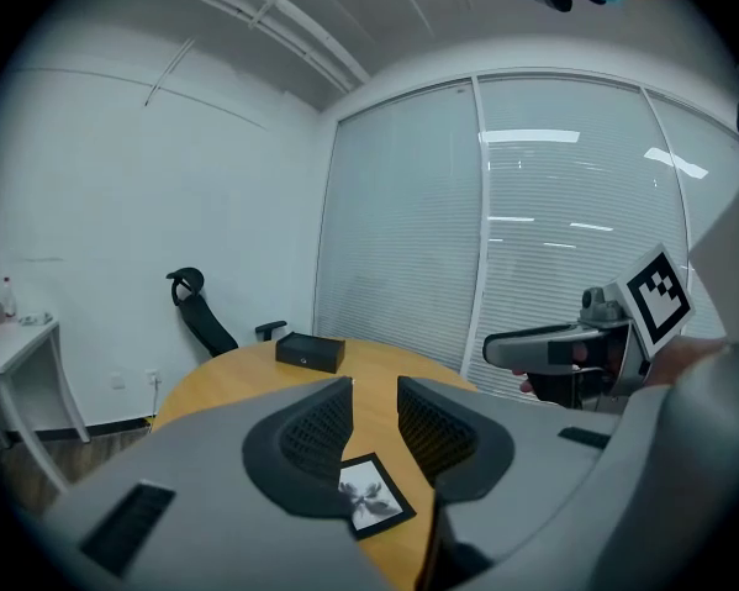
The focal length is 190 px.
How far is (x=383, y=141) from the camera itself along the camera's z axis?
1045 mm

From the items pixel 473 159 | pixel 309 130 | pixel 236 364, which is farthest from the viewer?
pixel 309 130

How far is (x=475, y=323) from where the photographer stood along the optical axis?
809 mm

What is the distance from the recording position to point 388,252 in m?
1.078

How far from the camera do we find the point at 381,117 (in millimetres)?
1036

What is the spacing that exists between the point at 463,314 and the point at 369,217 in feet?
2.640

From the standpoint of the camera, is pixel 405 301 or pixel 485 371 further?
pixel 405 301

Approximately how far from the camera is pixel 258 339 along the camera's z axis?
1.434 meters

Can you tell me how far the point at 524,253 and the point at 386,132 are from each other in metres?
1.161

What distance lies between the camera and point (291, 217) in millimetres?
1458

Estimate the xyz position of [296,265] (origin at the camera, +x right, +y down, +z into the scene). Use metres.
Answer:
(-0.634, -0.254, 1.558)

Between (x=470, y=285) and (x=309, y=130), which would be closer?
(x=470, y=285)

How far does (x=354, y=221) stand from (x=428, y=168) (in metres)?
0.579

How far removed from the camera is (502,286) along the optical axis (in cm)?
73.2

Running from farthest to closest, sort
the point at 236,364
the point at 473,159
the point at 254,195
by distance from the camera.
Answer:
the point at 254,195 > the point at 473,159 > the point at 236,364

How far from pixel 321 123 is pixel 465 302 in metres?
2.002

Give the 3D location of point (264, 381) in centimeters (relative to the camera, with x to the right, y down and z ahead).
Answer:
(-35.3, 29.2, 55.9)

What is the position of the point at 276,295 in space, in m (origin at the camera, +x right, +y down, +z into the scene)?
(-0.784, 0.004, 1.500)

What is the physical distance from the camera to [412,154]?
937 mm

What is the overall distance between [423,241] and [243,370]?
1007 mm

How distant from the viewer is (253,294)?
4.407ft

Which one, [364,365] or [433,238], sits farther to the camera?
[433,238]

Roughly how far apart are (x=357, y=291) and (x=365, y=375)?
645mm
